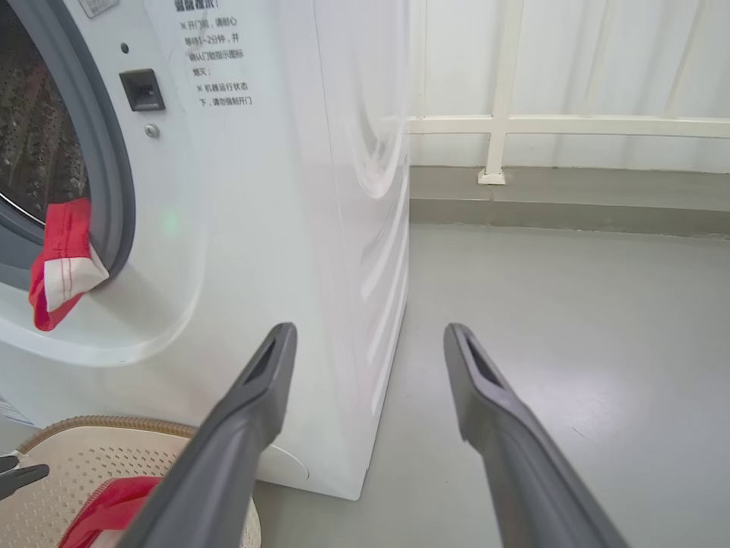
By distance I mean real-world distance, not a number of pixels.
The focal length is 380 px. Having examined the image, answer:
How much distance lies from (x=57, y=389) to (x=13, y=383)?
83 millimetres

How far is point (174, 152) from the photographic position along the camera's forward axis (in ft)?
0.70

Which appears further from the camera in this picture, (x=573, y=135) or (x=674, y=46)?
(x=573, y=135)

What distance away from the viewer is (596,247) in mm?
820

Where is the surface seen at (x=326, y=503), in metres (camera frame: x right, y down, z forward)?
(-0.047, 0.277, 0.444)

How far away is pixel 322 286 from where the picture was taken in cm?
23.0

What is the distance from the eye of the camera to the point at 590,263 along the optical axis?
780 millimetres

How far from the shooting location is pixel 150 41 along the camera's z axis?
0.18m

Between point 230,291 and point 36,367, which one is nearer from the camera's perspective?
point 230,291

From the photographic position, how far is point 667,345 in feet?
1.96

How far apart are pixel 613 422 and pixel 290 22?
59.1cm

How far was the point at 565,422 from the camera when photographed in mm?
507

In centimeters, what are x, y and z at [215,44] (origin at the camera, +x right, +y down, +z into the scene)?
(-6.5, -10.0, 15.7)

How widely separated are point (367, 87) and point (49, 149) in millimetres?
508

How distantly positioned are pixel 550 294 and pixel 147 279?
683 mm

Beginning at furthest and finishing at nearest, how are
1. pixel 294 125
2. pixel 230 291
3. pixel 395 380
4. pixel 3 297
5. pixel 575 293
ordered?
pixel 575 293 > pixel 395 380 > pixel 3 297 > pixel 230 291 > pixel 294 125

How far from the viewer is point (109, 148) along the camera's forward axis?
22.1cm

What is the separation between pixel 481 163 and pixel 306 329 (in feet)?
2.92

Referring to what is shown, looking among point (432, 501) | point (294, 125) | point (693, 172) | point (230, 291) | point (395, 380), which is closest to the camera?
point (294, 125)

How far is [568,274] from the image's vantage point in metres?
0.76

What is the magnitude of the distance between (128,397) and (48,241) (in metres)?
0.20

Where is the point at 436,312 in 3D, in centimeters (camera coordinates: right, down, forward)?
(13.3, 7.1, 69.6)

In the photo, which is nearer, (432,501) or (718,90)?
(432,501)
